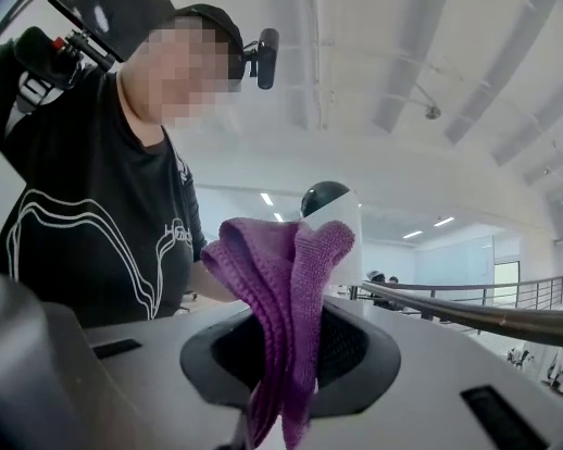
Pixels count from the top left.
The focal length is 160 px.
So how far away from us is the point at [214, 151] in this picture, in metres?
3.349
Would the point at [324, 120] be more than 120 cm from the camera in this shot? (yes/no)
yes
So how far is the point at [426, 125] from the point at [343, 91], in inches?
69.4
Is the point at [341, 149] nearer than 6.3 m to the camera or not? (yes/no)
yes
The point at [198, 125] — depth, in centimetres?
291.1
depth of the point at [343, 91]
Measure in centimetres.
196.1
